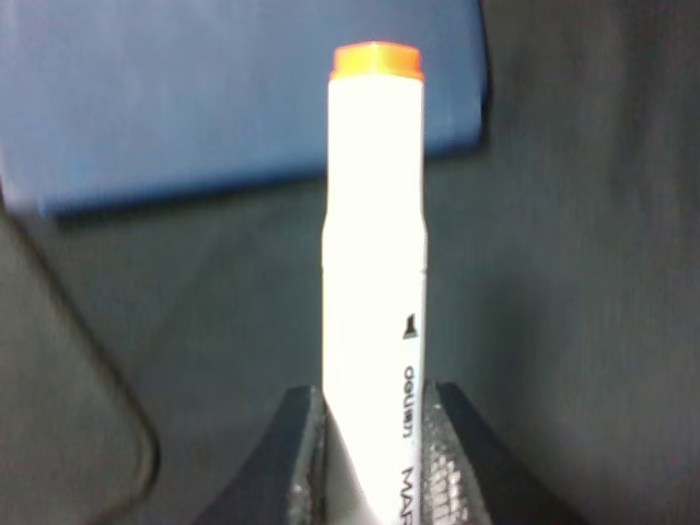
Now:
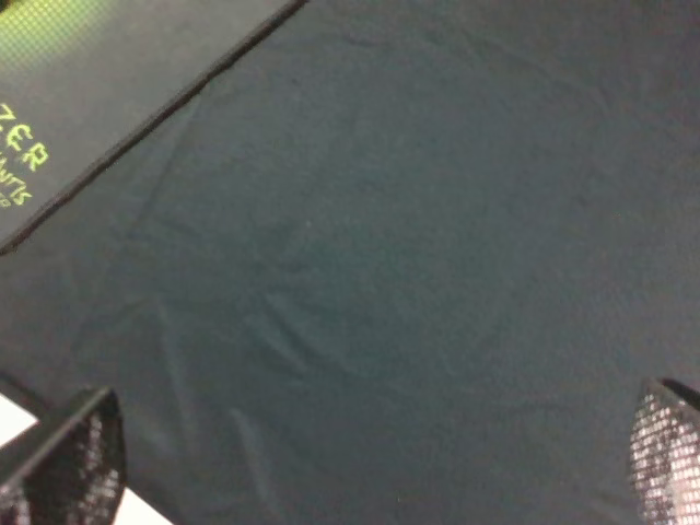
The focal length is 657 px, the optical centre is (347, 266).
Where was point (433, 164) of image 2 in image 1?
out of view
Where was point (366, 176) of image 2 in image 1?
out of view
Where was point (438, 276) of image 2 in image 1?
out of view
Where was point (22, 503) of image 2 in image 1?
on the gripper
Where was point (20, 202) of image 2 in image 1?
out of view
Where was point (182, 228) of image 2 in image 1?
out of view
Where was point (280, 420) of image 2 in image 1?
out of view
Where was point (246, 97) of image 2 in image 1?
out of view
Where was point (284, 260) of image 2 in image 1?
out of view
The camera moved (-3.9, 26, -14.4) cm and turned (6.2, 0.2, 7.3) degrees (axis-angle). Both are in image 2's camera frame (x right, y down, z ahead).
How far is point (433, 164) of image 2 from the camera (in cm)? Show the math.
Same point in image 1: out of view, so can't triangulate
Depth ≈ 35.4 cm
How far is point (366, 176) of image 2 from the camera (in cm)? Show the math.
Same point in image 1: out of view, so can't triangulate
Depth ≈ 35.5 cm
